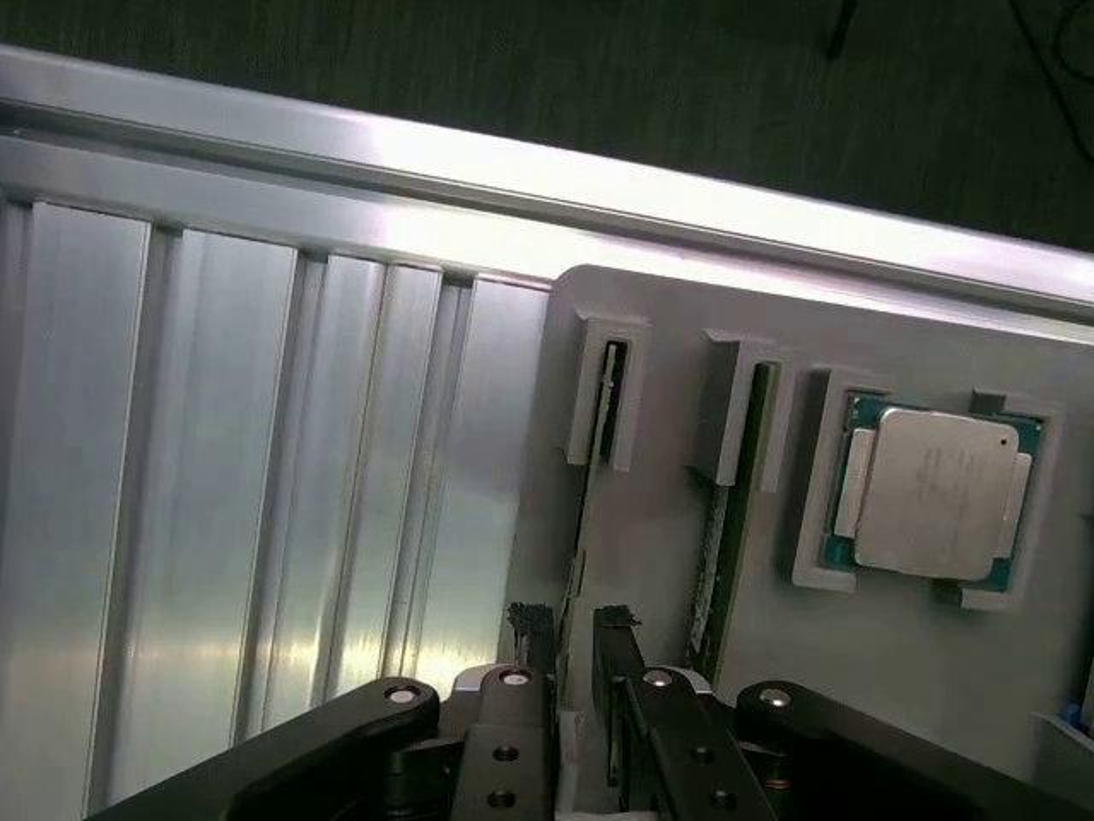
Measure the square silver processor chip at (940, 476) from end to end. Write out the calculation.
Actual span: about 4.2 cm
Endpoints: (921, 575), (952, 415)
Apparent span = sqrt((952 - 921)^2 + (575 - 415)^2) = 163 px
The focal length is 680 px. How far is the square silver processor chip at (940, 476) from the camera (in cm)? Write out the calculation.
Depth = focal length * actual span / apparent span = 680 * 4.2 / 163 = 17.5 cm
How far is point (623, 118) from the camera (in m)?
0.988
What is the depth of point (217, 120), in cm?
17.5
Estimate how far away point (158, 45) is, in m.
0.949
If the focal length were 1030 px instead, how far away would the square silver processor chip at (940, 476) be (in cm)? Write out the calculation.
Depth = focal length * actual span / apparent span = 1030 * 4.2 / 163 = 26.5 cm
